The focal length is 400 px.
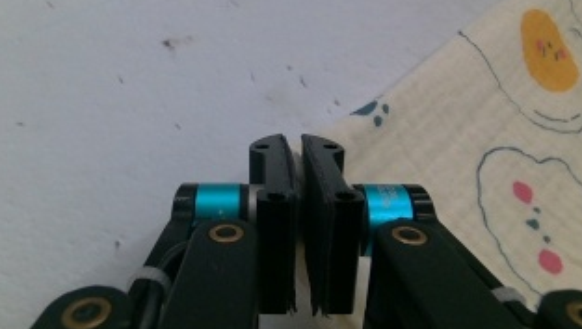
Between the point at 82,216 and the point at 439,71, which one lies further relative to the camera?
the point at 439,71

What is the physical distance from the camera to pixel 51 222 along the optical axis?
0.116m

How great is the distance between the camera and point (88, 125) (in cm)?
13.7

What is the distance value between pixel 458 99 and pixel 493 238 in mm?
67

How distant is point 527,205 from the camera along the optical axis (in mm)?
167

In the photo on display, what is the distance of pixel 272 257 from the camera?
83 mm

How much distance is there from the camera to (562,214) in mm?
172

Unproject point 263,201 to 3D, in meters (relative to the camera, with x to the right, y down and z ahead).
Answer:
(-0.006, 0.007, 0.080)

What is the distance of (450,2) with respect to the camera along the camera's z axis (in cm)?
22.6

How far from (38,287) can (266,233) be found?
72 millimetres

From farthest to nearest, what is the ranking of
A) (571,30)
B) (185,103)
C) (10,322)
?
(571,30) → (185,103) → (10,322)

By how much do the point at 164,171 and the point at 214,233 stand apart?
0.228ft

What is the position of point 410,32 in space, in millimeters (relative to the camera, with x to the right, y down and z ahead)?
(58, -66, 203)

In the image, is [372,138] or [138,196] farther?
[372,138]

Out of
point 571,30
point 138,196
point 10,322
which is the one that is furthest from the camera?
point 571,30

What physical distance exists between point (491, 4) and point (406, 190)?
191mm

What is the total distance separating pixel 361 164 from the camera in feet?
0.486

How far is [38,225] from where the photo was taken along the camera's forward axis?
115mm

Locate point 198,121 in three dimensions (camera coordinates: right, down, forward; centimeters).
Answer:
(-3.5, -1.6, 14.8)

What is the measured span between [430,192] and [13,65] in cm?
16.4

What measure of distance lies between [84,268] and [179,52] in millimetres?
95

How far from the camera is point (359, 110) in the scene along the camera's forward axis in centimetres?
16.6
